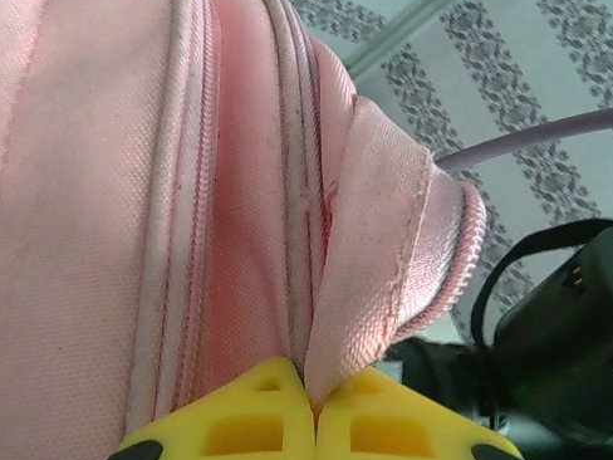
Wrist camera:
The camera depth at point x=278, y=432 is 7.2 cm.
Point x=190, y=336 has a depth from the camera of 10.1 cm.
From the viewpoint of this photo, point x=415, y=190 is 8.6 cm away.
Point x=373, y=187 lies at roughly 9.0 cm from the camera.
Between point x=84, y=339 and point x=361, y=449, the lens is nearest to point x=361, y=449.
As the crow flies, point x=361, y=449 to point x=278, y=432 is 1.2 cm.
The picture puts point x=428, y=40 at a depth of 83.4 cm.
